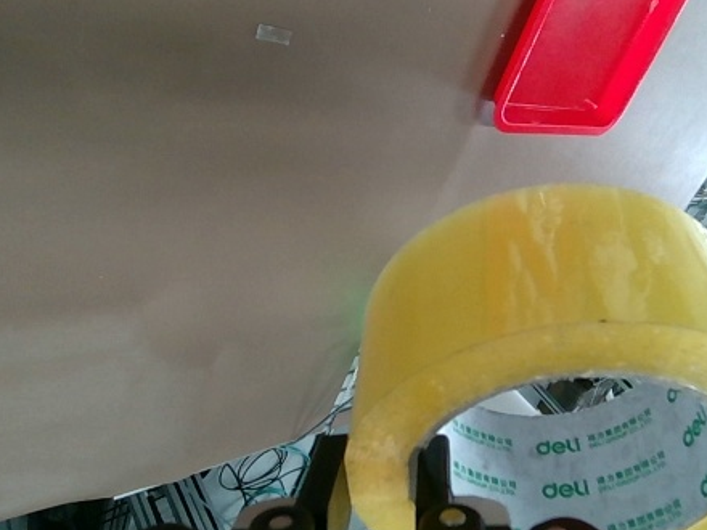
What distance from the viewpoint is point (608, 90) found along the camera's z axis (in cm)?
83.1

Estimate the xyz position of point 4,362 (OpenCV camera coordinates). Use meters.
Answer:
(-0.319, 0.088, 0.614)

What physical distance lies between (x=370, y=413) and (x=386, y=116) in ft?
1.835

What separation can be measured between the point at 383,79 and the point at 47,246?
34.1 centimetres

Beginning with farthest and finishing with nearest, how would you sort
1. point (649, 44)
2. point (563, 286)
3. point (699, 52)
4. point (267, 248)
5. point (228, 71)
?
point (699, 52), point (649, 44), point (267, 248), point (228, 71), point (563, 286)

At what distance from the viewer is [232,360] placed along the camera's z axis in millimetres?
796

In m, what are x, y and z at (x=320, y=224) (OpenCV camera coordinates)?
(-0.036, -0.047, 0.717)

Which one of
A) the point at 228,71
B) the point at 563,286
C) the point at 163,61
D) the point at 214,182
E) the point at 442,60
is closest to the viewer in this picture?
the point at 563,286

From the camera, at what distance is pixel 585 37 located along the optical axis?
73.7 cm

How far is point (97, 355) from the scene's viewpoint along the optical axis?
0.671 m

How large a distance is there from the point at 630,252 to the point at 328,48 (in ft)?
1.604

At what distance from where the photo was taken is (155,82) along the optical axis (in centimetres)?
50.5

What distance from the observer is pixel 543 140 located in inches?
33.17

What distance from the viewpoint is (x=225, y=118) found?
561mm

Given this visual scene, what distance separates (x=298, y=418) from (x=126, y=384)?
32.4 centimetres

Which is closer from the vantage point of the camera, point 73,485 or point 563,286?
point 563,286

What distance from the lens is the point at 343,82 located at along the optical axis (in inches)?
23.63

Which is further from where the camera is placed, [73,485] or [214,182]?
[73,485]

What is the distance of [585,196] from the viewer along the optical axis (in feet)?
0.461

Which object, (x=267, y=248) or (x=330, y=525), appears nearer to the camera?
(x=330, y=525)

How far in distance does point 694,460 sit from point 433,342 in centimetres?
9.2

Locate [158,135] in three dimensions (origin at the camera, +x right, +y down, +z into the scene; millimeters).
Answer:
(-162, -109, 538)

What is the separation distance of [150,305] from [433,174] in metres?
0.356
